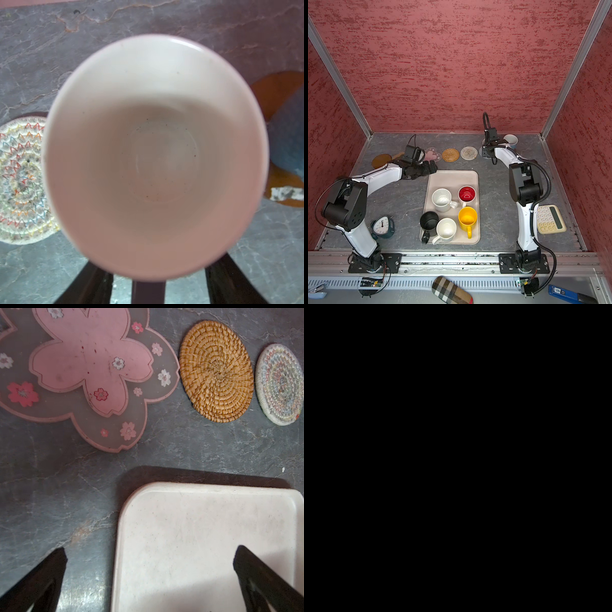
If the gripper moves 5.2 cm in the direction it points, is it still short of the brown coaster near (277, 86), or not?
Yes.
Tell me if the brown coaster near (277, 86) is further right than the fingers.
Yes.
